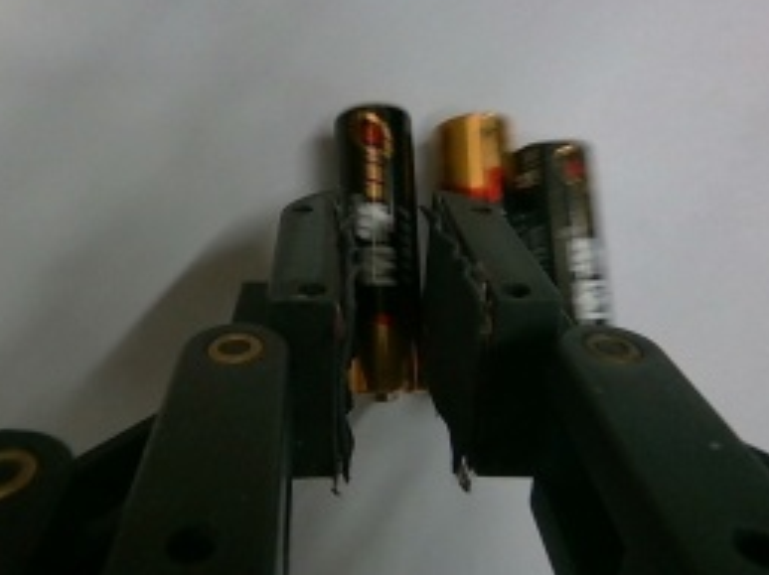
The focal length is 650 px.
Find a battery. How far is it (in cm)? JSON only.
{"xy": [371, 129], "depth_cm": 9.7}
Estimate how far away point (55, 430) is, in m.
0.11
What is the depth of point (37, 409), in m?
0.11
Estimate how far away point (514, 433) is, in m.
0.07
